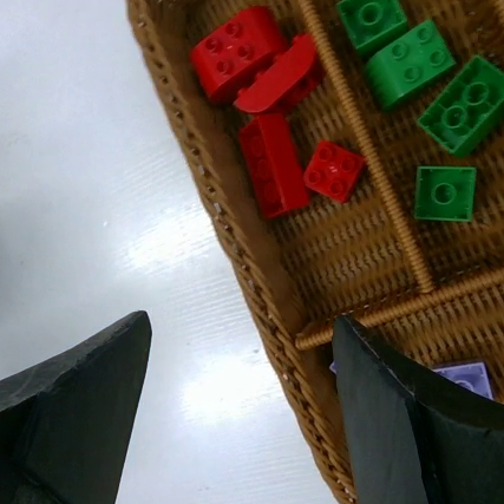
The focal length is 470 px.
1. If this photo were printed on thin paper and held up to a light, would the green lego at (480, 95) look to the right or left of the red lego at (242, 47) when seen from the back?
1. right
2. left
2.
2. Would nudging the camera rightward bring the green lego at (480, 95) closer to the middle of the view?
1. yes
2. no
1.
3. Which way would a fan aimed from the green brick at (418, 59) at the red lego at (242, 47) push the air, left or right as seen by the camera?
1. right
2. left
2.
